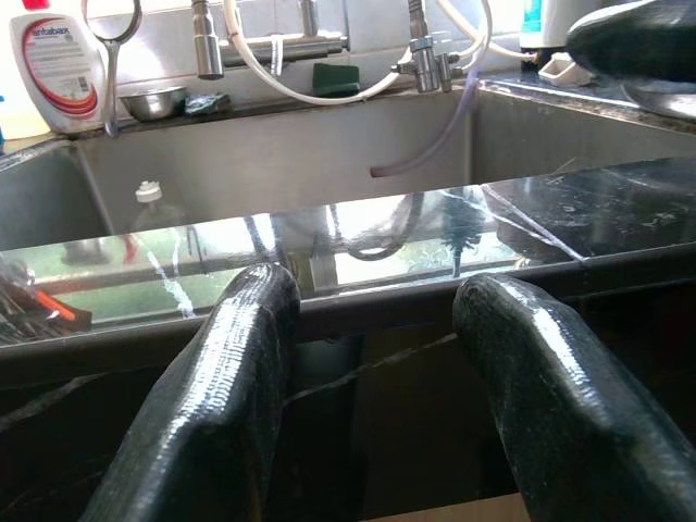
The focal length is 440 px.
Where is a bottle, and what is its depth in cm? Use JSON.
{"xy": [63, 82], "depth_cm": 52.7}
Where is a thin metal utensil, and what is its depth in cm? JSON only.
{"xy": [112, 44], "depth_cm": 54.4}
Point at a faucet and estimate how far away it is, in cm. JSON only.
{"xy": [431, 70], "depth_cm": 44.6}
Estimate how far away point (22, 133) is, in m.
0.562
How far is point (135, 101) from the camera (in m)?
0.550
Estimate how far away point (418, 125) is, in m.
0.588
